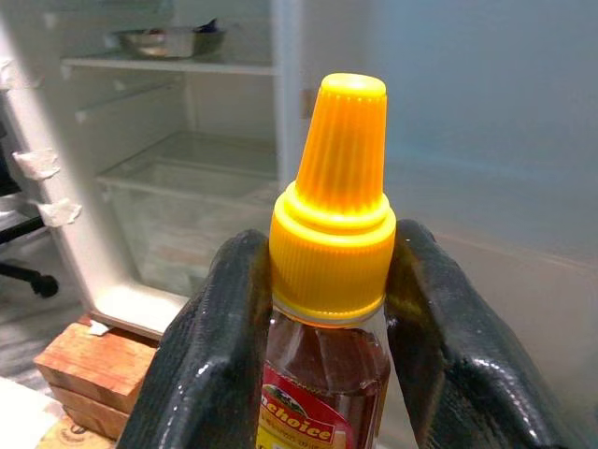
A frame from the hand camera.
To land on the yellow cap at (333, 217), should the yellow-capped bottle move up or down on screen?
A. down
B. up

B

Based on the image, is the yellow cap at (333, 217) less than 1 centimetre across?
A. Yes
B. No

B

